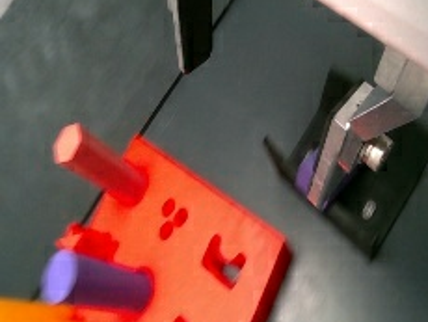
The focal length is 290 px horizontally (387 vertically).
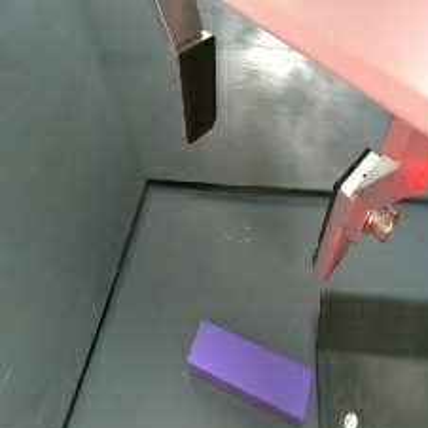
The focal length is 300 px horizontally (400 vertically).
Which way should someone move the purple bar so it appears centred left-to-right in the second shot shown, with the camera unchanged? left
